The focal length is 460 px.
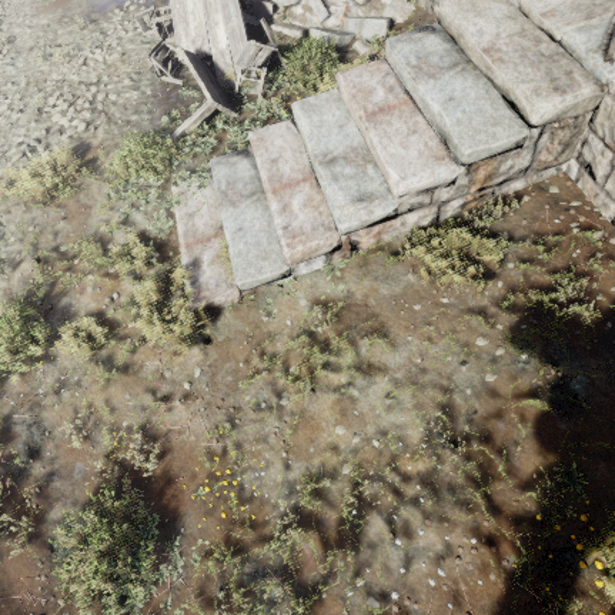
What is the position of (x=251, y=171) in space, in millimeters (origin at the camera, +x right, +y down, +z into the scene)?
(-859, -2083, 6706)

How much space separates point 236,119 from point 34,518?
259 inches

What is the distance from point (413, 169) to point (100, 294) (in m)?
4.66

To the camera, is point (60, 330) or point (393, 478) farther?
point (60, 330)

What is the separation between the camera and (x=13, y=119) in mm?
8721

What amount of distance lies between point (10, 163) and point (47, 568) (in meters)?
6.79

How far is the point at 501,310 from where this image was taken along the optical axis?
5.29m

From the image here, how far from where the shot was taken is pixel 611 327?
4.92 meters

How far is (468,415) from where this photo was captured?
4.98 meters

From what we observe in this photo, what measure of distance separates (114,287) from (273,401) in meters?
2.98

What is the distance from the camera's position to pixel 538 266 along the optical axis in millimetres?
5393

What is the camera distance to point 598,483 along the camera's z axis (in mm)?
4484

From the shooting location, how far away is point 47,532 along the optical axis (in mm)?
5565

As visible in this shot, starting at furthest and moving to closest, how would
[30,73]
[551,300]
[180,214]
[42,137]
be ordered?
[30,73]
[42,137]
[180,214]
[551,300]

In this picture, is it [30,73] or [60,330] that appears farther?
[30,73]

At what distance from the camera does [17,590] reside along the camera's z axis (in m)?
5.35

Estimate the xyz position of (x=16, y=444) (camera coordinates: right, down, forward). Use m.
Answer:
(-3.74, 1.72, 5.83)

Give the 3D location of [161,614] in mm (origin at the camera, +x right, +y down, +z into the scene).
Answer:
(-1534, 3140, 5036)

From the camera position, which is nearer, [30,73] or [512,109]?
[512,109]

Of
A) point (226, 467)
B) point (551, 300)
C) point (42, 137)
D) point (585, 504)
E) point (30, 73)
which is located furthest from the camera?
point (30, 73)

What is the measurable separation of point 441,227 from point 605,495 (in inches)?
126

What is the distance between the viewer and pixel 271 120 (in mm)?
7399

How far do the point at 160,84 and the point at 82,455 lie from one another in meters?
6.88
